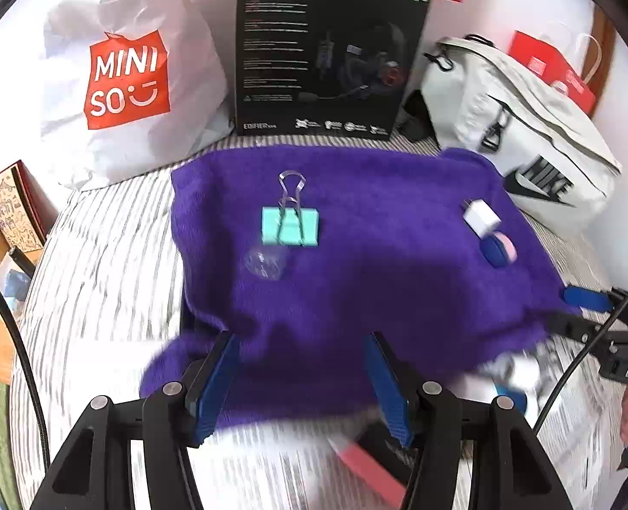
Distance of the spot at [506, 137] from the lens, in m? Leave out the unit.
0.243
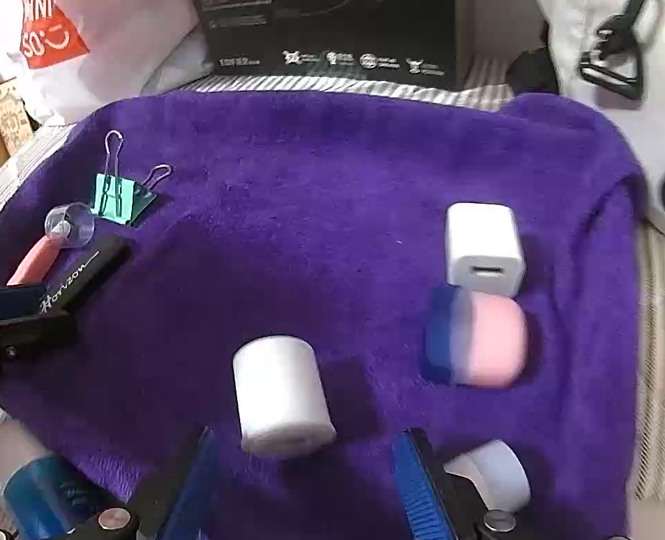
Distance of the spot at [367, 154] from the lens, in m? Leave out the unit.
0.225
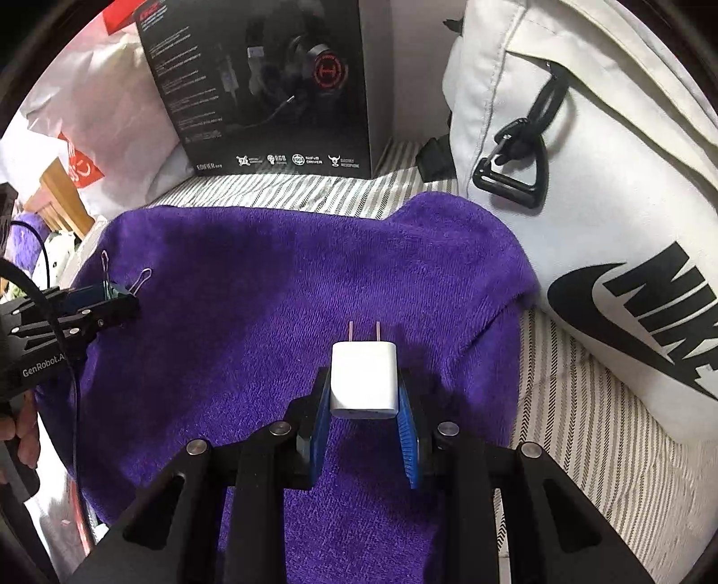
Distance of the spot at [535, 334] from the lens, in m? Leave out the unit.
0.139
